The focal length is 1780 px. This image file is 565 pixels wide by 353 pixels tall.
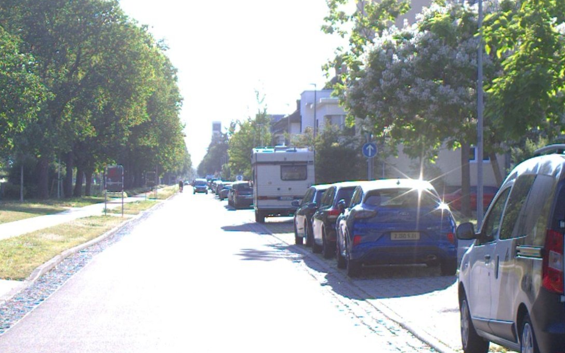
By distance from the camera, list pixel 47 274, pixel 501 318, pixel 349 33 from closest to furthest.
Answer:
pixel 501 318, pixel 47 274, pixel 349 33

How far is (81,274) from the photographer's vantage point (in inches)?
1168

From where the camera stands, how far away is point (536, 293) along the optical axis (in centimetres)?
1311

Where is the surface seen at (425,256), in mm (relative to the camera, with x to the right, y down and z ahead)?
(2240, 1244, 28039)

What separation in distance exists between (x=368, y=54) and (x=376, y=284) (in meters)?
23.2

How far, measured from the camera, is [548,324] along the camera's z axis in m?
12.7

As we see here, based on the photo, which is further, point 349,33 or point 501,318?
point 349,33

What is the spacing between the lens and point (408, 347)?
17327 millimetres

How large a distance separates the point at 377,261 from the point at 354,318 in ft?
24.4

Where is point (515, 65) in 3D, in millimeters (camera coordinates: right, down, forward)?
(6023, -2865, 46409)

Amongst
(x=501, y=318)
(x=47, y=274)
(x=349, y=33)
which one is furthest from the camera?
(x=349, y=33)

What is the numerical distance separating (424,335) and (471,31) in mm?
28974

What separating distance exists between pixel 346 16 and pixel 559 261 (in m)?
47.1

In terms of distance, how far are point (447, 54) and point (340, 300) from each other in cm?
2371

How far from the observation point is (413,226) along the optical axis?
28.0 metres

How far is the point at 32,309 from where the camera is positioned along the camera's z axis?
73.1 ft

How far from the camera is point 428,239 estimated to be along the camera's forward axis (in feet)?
91.3

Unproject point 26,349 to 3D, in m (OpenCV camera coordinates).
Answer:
(-2.43, 1.62, 16.78)

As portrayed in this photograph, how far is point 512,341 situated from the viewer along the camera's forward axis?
47.5 ft

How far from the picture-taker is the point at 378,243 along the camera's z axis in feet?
92.2

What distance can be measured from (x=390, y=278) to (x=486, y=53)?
19481mm
